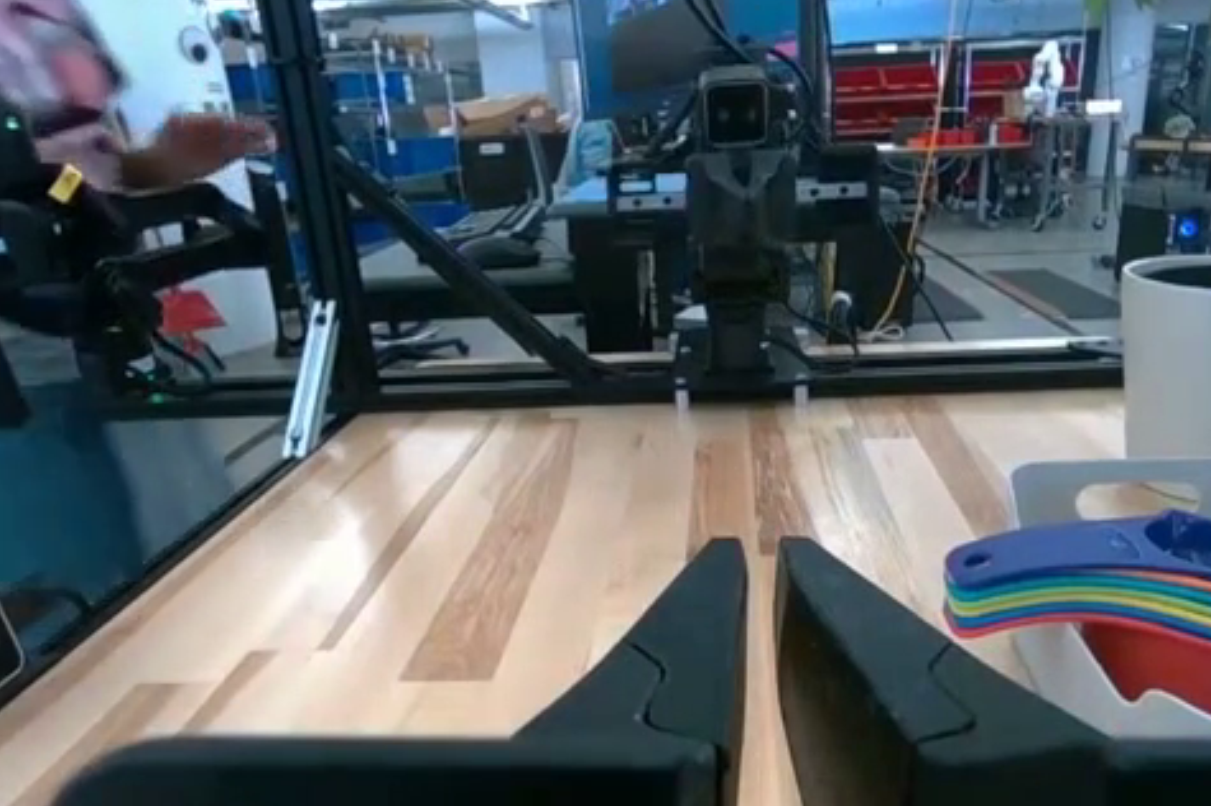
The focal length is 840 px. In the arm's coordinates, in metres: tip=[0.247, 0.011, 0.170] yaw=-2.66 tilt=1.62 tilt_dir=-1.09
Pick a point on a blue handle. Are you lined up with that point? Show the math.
Blue handle: pixel (1186, 544)
Where the gripper would land if lowered vertically: below the image
Error right in the image ≈ 0.183 m
Error up in the image ≈ 0.205 m
Image right, in the arm's axes = (cos(yaw), sin(yaw)) = (cos(-2.66), sin(-2.66)) = (-0.886, -0.463)
Image up, in the arm's axes = (-sin(yaw), cos(yaw)) = (0.463, -0.886)
Move = error right × image right + error up × image up = 0.183 × (-0.886, -0.463) + 0.205 × (0.463, -0.886) = (-0.067, -0.266) m
New position = tip + move = (0.247, 0.011) + (-0.067, -0.266) = (0.180, -0.255) m
Distance to move = √((-0.067)² + (-0.266)²) = 0.274 m
Lined up (within 0.02 m)? 0.274 ≥ 0.02, so no
